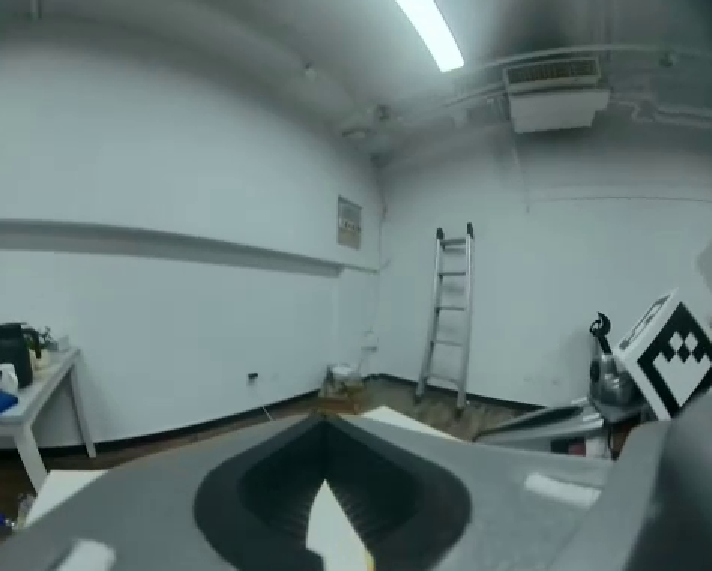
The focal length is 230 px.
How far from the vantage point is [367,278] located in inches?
104.31

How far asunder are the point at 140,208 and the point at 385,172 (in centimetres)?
269.5

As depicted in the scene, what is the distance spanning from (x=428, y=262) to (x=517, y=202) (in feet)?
3.60

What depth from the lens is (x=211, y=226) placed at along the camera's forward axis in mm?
1306

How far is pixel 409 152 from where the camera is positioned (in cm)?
265.0

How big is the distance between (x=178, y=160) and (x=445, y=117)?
2.49 m

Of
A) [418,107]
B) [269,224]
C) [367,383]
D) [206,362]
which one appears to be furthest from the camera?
[367,383]

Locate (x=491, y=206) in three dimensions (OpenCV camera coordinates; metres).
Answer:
(1.392, -0.804, 2.144)

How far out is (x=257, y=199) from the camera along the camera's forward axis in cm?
158.0

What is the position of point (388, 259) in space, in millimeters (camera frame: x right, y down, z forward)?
(390, -316, 2738)

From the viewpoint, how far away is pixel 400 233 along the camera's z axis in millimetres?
2683

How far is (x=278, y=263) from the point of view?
182.3 centimetres

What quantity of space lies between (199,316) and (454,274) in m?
2.25

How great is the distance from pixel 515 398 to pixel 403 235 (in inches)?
82.62

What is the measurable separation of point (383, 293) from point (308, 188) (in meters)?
1.46

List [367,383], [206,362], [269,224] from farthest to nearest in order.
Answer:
[367,383] > [269,224] > [206,362]

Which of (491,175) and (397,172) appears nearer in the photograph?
(491,175)

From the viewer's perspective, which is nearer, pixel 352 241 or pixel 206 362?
pixel 206 362

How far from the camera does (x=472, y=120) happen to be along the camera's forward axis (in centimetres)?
207.6

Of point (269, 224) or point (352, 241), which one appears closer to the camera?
point (269, 224)

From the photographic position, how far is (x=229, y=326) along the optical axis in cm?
146.1

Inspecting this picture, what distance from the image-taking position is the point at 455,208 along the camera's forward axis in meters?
2.35

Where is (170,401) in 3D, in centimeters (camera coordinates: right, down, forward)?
(-119.9, 76.6, 107.4)
